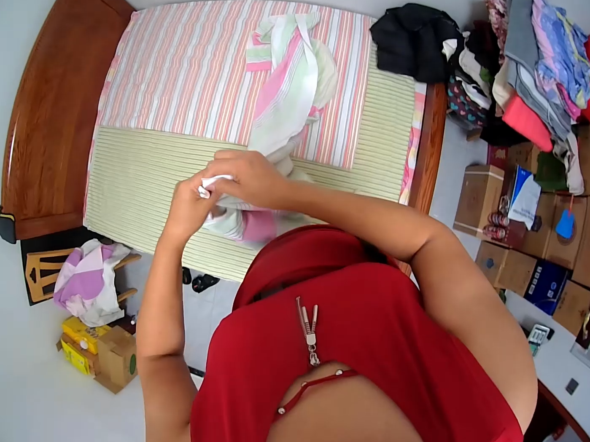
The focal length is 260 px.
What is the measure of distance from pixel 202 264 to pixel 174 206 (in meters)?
1.200

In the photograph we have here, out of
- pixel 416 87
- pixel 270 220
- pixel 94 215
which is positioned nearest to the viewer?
pixel 270 220

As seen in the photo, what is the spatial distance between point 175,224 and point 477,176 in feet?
5.844

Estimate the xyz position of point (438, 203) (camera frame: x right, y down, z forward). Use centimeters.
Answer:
(110.0, -11.9, 175.9)

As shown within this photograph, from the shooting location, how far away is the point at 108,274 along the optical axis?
4.503ft

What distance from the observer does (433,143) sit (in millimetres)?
1140

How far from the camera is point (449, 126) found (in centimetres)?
150.8

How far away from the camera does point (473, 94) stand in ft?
2.813

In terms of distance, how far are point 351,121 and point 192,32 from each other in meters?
1.154

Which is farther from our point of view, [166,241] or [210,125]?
[210,125]

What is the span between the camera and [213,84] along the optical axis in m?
1.280

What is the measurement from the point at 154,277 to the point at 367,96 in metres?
1.336

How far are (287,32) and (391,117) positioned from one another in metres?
0.755

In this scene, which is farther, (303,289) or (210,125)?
(210,125)

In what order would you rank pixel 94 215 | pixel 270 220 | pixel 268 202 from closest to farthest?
pixel 268 202, pixel 270 220, pixel 94 215

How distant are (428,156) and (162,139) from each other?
4.830 ft

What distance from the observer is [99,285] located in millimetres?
1339

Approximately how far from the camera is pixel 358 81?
4.046 ft

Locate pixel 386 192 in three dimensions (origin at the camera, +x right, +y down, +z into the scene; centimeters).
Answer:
(49.7, -14.8, 133.8)

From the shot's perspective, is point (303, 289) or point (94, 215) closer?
point (303, 289)

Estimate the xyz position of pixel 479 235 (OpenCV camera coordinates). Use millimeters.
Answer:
(1162, 106, 1326)

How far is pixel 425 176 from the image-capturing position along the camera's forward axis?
1.167m

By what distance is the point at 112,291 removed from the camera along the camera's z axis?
1386 millimetres
